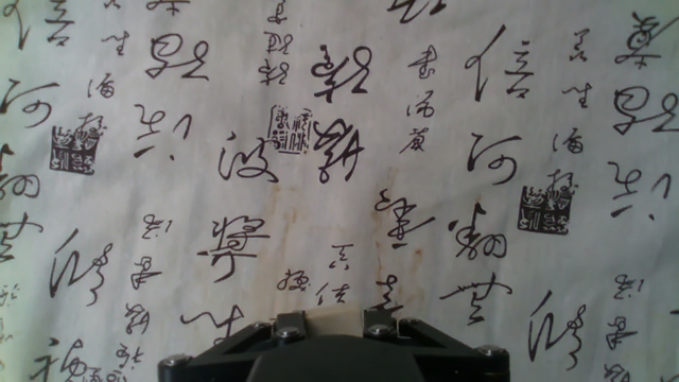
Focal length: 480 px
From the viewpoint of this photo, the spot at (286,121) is 0.316m away.
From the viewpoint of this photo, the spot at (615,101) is 0.310m away.
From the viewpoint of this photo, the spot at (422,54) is 0.314m away.
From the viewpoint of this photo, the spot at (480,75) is 0.314m away.
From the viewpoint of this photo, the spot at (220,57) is 0.317m away.
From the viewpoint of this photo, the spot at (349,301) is 0.305m away.
